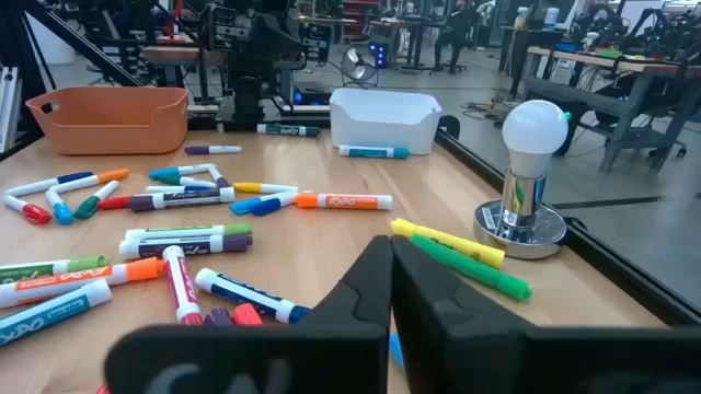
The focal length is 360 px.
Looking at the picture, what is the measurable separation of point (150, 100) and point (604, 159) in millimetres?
3753

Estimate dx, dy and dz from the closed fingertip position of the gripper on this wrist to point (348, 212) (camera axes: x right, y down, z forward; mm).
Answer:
(-12, 1, 342)

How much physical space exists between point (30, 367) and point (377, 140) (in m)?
0.52

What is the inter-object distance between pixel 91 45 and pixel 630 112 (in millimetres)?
3679

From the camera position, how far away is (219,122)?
68.7 centimetres

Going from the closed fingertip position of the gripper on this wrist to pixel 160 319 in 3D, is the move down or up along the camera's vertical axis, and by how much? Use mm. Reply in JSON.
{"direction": "down", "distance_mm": 78}

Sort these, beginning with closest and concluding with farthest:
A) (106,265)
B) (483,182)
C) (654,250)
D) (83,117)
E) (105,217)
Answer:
(106,265) → (105,217) → (483,182) → (83,117) → (654,250)

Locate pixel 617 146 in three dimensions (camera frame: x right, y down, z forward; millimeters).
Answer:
(2337, -452, 3096)

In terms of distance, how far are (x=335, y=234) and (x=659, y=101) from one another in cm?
371.8

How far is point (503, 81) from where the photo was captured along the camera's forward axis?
4.42 metres

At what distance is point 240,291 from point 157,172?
0.929 ft

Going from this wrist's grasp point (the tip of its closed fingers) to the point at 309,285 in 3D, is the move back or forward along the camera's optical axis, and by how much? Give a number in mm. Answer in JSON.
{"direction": "forward", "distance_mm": 220}

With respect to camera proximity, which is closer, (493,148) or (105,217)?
(105,217)

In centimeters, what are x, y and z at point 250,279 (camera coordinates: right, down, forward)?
(-9.2, 7.6, 32.9)

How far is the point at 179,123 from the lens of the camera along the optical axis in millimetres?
579

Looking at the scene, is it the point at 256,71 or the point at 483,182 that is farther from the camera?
the point at 256,71

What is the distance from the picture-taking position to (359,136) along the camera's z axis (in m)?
0.63

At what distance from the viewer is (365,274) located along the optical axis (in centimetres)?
7.9

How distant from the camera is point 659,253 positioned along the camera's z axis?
201.5 cm

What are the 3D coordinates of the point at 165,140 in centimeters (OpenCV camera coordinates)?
(-29.4, -9.1, 56.6)

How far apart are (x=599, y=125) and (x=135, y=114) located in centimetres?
393.0

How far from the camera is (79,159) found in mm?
536

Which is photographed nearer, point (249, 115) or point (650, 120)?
point (249, 115)

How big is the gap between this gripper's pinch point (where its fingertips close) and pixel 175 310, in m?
0.25

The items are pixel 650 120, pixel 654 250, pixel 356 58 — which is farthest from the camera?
pixel 356 58

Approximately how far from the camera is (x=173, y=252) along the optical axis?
1.066ft

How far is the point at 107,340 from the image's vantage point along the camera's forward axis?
260 millimetres
